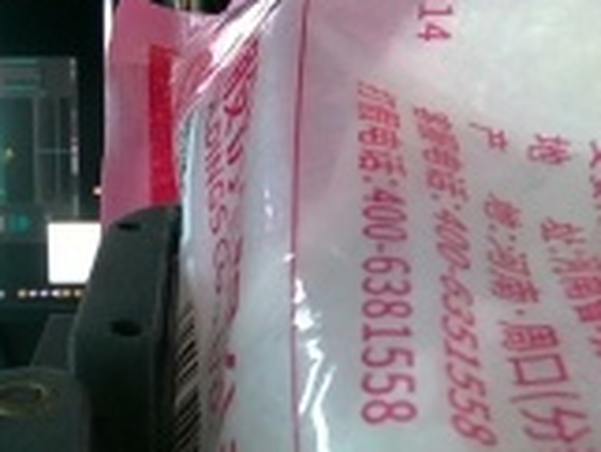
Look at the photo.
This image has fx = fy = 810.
Which would the camera see as farther away: the surface at (x=87, y=125) or the surface at (x=307, y=420)?
=> The surface at (x=87, y=125) is the farther one.
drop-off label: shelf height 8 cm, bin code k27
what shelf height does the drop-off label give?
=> 8 cm
What is the distance between the camera and the bag at (x=595, y=319)? In inches, please.
=> 3.1 inches.
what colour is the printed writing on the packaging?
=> pinkish red
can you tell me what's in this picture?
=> a close-up of a shiny plastic package with chinese text and phone numbers printed on it, next to a dark gripper-like part with a dim background behind.
What is the depth value of the surface at (x=595, y=173)? In inches, please.
=> I'd estimate 3.8 inches.
The surface at (x=419, y=304) — depth? In inches, please.
=> Approximately 3.1 inches.
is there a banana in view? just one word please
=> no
